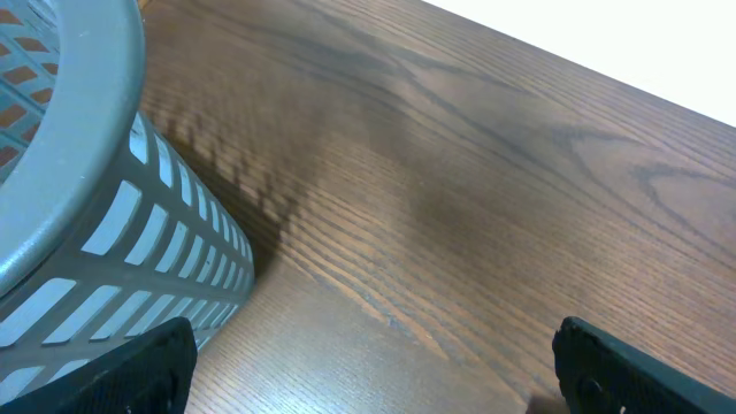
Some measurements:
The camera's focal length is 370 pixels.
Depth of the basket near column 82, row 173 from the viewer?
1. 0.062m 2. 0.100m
2
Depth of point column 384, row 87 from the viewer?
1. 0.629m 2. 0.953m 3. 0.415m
3
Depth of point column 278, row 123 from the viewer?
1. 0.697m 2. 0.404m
2
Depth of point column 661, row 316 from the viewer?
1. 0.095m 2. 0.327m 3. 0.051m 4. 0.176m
2
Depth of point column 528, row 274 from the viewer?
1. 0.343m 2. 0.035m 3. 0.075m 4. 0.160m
1
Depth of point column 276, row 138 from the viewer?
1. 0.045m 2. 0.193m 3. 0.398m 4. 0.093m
3
